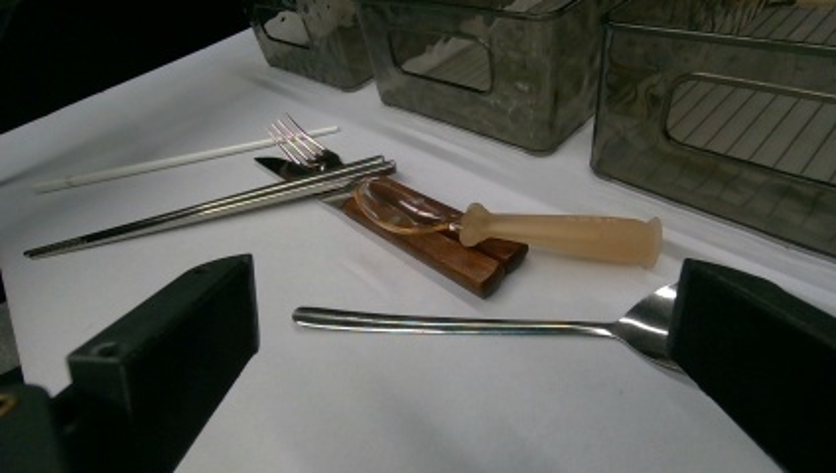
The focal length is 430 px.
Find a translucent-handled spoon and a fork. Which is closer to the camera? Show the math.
Translucent-handled spoon: pixel (604, 239), depth: about 17.1 cm
Fork: pixel (312, 158), depth: about 28.4 cm
Depths: 17.1 < 28.4
Closer: translucent-handled spoon
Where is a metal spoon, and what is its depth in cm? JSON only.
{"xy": [639, 330], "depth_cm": 15.5}
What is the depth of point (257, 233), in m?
0.242
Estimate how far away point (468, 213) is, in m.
0.188
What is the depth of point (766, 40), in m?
0.139
